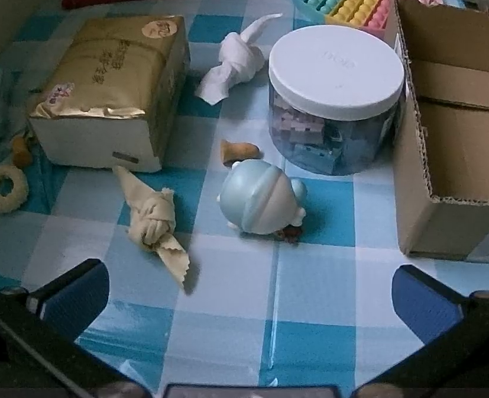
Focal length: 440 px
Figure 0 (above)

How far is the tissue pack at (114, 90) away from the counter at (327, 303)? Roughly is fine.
I get 0.20 meters.
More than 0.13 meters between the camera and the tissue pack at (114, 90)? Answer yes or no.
Yes.
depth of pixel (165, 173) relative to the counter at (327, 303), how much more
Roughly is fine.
Something like 0.06 meters.
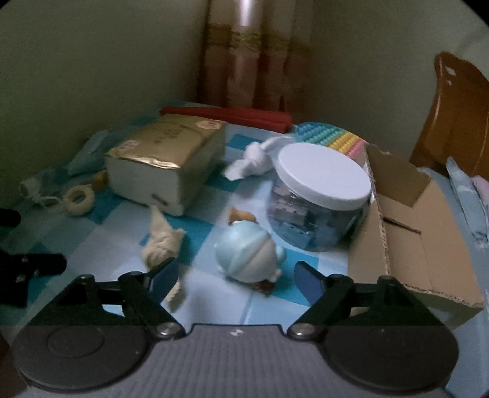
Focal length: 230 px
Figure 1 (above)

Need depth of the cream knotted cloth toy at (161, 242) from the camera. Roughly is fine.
I'd say 0.17 meters.
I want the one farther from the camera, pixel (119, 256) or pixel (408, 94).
That would be pixel (408, 94).
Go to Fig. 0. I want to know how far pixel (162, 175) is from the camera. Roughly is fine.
About 0.32 meters from the camera.
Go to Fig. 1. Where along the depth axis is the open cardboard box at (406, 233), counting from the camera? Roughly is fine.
0.25 meters or so.
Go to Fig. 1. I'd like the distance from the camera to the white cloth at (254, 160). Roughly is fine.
I'd say 0.28 meters.
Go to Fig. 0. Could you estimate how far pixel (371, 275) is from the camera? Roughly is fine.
Its depth is about 0.27 meters.
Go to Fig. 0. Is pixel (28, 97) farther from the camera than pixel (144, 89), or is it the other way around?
It would be pixel (28, 97).
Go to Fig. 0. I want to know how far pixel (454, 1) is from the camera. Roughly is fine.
Estimated at 0.49 meters.
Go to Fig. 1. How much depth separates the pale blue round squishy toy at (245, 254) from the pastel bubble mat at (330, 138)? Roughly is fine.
Around 0.28 meters deeper.
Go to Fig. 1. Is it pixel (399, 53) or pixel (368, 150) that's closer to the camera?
Pixel (368, 150), it seems.
